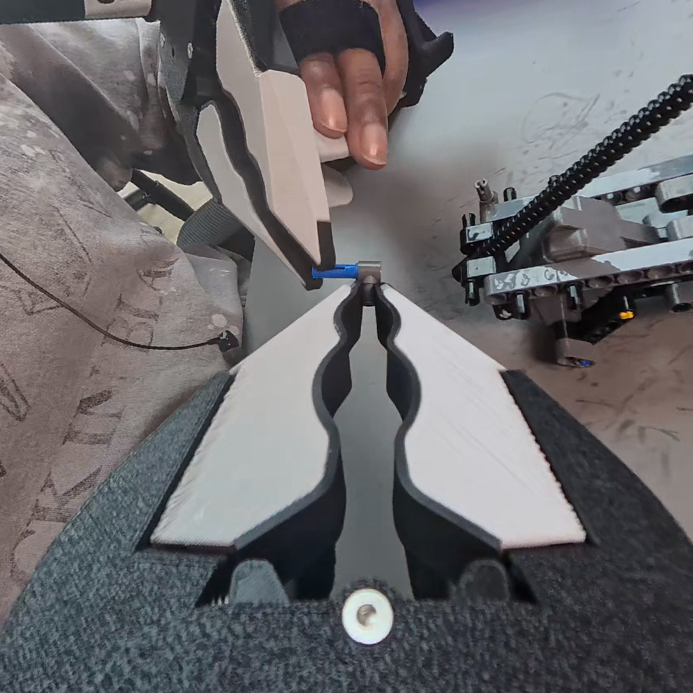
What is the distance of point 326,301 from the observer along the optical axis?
0.397ft

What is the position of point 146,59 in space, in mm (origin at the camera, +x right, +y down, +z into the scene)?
(-151, -222, 341)

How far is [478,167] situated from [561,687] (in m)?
0.249

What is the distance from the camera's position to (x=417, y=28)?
218mm

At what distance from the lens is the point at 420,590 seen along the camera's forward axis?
170mm

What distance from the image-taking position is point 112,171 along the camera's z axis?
36.7 centimetres

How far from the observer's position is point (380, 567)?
183mm

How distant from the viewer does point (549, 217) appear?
0.138 m

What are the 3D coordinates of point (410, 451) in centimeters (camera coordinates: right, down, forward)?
(1.2, 1.8, 7.8)

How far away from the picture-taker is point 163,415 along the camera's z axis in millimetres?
249

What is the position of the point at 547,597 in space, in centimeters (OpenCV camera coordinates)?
(2.6, 3.2, 5.7)

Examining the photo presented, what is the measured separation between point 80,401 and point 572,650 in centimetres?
24.3

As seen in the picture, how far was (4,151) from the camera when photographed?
24.3cm

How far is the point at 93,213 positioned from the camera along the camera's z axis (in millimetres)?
267
